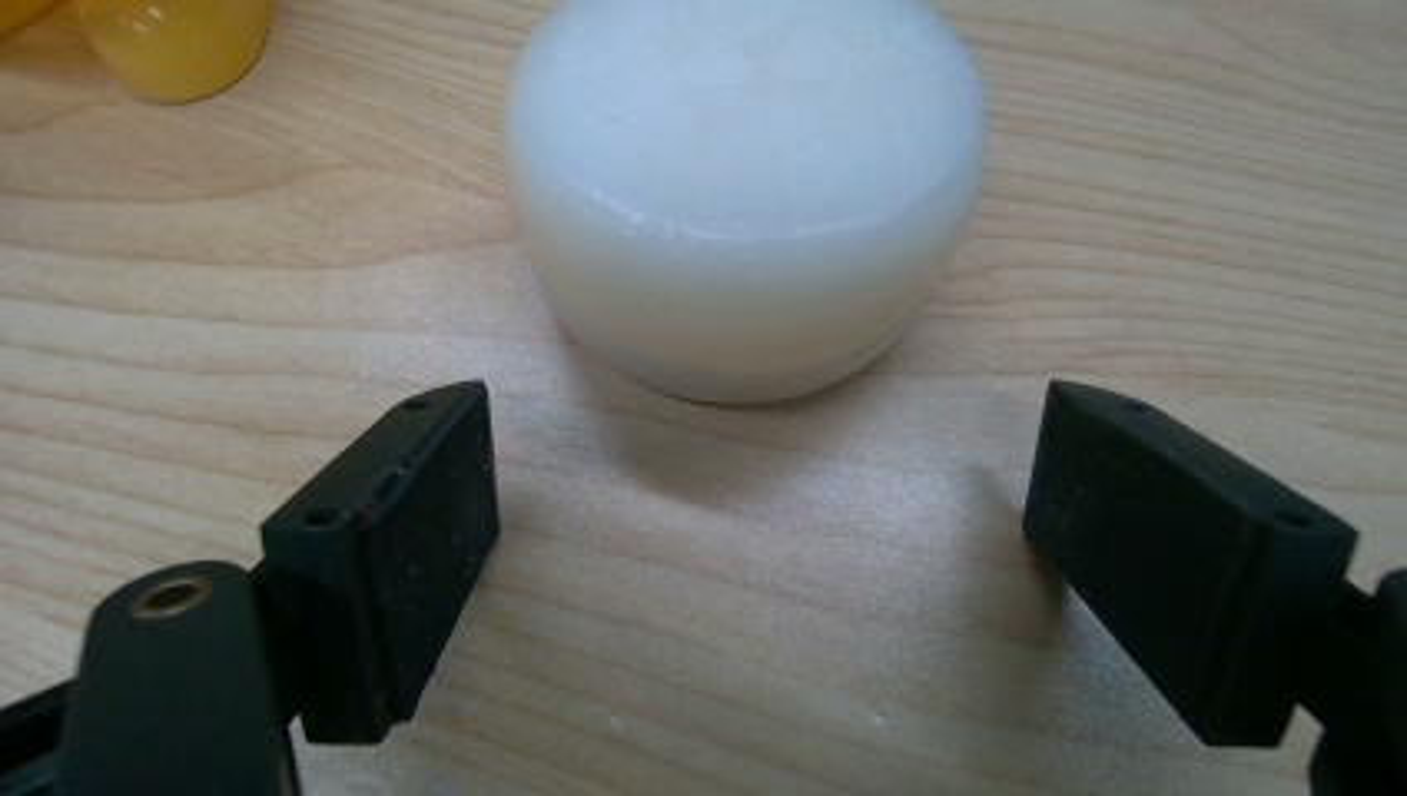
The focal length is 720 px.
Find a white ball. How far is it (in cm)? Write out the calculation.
Pixel: (744, 134)
Edge pixels: (516, 200), (973, 200)
Apparent size = 973 - 516 = 457 px
Actual size ~ 5.8 cm
Distance = focal length * actual size / apparent size = 720 * 5.8 / 457 = 9.1 cm
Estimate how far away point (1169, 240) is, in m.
0.13
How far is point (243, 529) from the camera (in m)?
0.10
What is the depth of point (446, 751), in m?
0.09
